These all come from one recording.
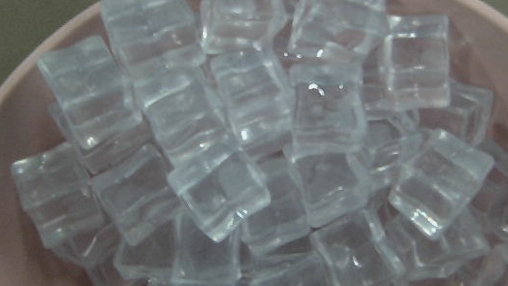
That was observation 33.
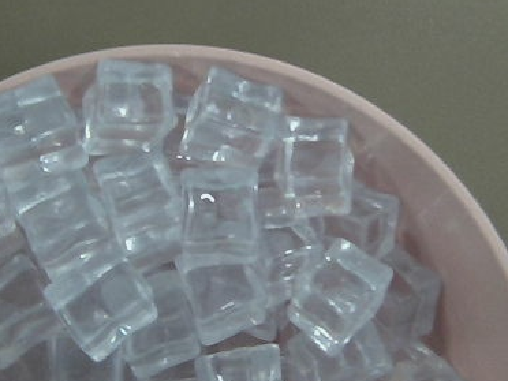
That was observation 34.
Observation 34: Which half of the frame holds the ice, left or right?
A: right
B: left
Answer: A
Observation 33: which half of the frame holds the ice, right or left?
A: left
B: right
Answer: A
